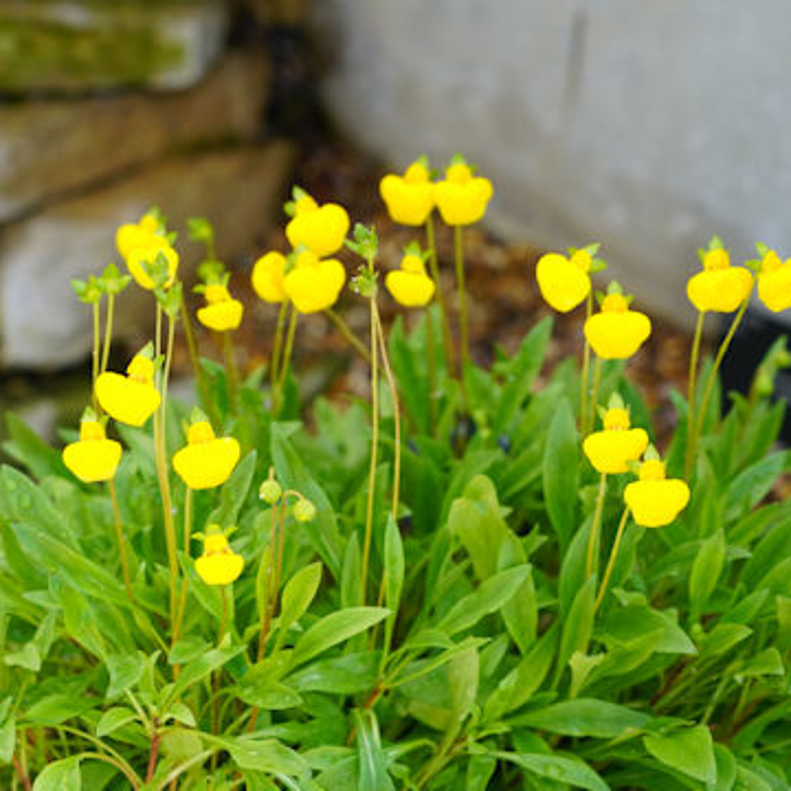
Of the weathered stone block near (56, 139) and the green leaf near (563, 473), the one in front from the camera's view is the green leaf.
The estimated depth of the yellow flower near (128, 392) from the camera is 508 mm.
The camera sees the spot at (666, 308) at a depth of 1147 mm.
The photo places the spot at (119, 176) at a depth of 1198 mm.
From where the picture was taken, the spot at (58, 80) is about 1131 mm away.
